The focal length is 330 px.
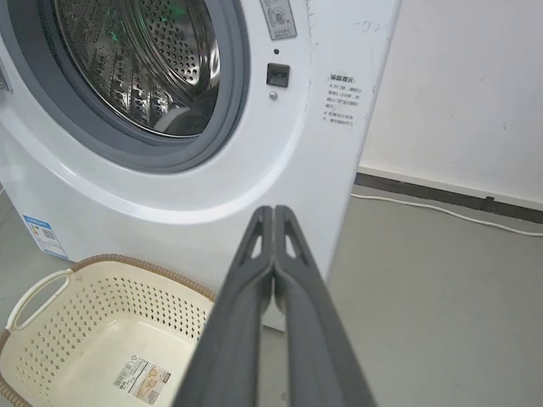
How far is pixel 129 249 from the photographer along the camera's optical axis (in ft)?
2.00

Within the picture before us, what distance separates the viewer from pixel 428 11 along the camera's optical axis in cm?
77.3

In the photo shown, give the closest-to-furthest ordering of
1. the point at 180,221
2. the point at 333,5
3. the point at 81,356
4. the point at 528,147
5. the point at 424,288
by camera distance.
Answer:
the point at 333,5 → the point at 180,221 → the point at 81,356 → the point at 424,288 → the point at 528,147

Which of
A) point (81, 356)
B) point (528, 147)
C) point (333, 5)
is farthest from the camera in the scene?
point (528, 147)

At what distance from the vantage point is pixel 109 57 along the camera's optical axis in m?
0.53

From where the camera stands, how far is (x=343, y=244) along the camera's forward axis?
846 mm

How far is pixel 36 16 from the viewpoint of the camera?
1.547ft

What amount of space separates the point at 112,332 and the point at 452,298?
74.3 centimetres

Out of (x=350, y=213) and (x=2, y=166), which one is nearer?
(x=2, y=166)

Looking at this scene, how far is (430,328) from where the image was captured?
67.7 cm

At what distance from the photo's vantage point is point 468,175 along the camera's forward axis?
928 millimetres

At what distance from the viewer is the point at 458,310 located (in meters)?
0.71

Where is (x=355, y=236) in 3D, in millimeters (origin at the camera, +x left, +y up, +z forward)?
(-228, -87, 874)

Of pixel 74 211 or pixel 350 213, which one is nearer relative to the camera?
pixel 74 211

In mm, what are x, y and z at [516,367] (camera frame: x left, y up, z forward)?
(-490, -327, 618)

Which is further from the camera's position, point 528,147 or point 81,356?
point 528,147

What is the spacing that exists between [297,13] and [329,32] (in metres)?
0.04

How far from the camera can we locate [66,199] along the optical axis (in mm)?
586

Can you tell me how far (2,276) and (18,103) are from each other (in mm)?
446

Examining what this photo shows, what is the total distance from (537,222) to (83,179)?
45.52 inches

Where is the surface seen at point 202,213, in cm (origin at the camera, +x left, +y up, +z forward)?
(10.9, -1.5, 51.3)

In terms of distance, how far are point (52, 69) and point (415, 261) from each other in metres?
0.85

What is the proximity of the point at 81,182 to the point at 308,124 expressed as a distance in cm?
42.5
